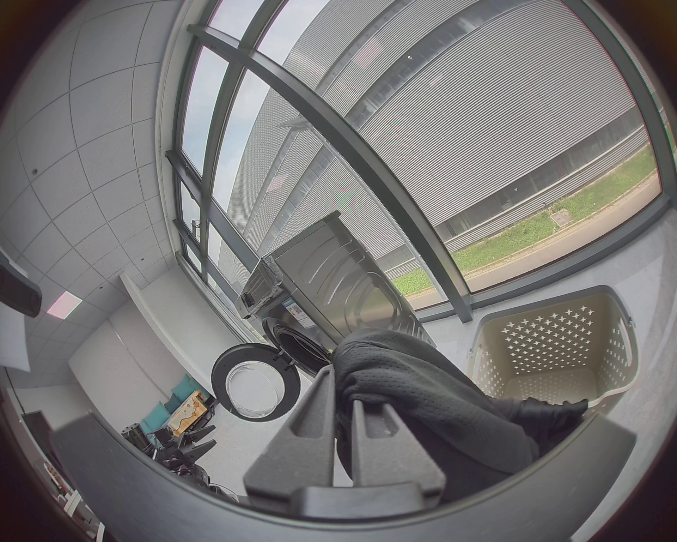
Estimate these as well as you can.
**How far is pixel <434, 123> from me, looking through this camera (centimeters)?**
Approximately 55.6 centimeters

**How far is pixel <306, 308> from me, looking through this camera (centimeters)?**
Approximately 48.3 centimeters

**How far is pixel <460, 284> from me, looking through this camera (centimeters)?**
Approximately 81.4 centimeters

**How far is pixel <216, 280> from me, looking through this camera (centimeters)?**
Approximately 276.2 centimeters

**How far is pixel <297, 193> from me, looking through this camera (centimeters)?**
Approximately 110.1 centimeters

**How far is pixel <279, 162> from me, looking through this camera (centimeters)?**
Approximately 102.7 centimeters

